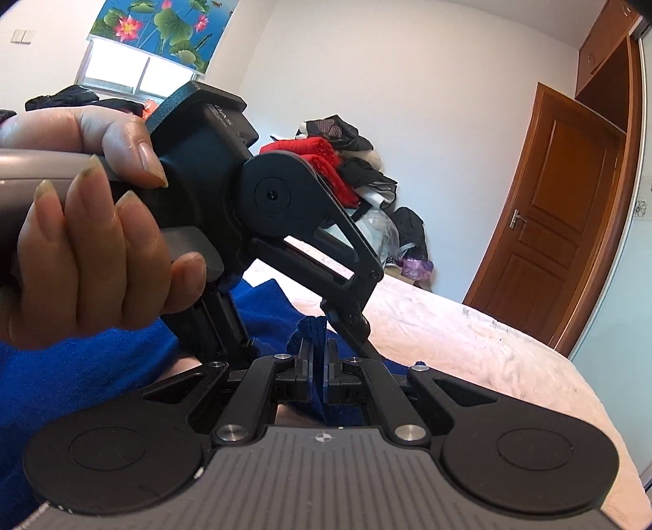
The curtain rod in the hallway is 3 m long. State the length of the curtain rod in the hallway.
3 m
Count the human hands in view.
There is one hand in view.
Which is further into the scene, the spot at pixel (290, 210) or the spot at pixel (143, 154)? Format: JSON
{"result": "spot at pixel (290, 210)"}
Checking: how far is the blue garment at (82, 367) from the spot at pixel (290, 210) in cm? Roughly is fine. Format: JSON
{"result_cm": 18}
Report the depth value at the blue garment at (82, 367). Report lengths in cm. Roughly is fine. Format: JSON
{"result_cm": 15}
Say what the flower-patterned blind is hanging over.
The window.
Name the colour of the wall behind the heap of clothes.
The wall is white.
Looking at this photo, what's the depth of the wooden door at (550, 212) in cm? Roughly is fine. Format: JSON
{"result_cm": 171}
